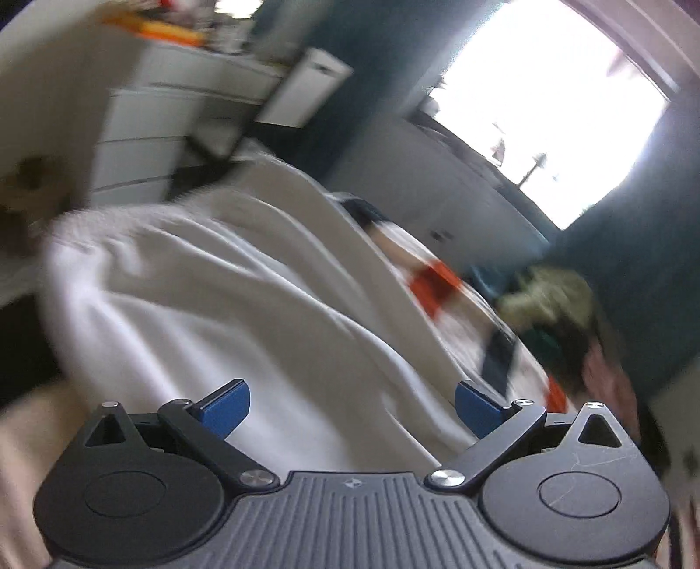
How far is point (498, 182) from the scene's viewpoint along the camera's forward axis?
1599mm

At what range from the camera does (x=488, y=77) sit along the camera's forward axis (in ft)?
4.819

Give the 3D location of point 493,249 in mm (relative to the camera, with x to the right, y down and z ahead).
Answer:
(768, -298, 1683)

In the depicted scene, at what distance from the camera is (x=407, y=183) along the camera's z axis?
5.729 ft

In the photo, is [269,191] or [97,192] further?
[97,192]

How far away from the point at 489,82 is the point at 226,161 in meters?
1.536

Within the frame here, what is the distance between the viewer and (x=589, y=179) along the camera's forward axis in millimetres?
1438

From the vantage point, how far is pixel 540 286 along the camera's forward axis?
1.373 m

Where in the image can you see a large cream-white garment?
(228, 307)

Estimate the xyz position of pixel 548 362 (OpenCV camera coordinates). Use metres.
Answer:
(0.856, 0.264, 1.250)

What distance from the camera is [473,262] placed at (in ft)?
5.654

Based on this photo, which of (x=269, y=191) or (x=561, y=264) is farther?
(x=561, y=264)

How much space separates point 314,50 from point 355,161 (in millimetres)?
911

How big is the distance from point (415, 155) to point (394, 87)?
1.399ft

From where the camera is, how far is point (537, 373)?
676 mm

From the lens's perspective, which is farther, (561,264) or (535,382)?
(561,264)

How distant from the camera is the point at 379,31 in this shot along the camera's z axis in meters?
1.380

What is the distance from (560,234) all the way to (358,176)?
3.882ft
